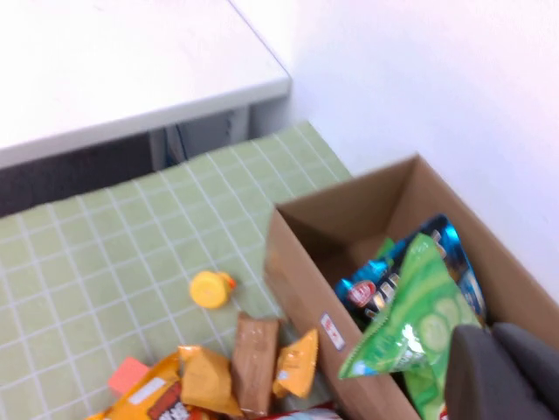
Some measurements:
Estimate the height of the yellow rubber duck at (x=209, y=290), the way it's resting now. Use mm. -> ~37 mm
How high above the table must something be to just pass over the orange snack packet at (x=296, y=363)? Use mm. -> ~72 mm
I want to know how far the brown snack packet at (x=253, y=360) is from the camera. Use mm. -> ~589 mm
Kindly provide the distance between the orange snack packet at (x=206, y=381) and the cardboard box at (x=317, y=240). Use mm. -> ~225 mm
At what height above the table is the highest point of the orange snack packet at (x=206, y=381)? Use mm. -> ~55 mm
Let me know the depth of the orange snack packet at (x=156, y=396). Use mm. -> ~526 mm
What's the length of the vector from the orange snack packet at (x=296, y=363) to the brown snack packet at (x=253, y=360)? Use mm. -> ~56 mm
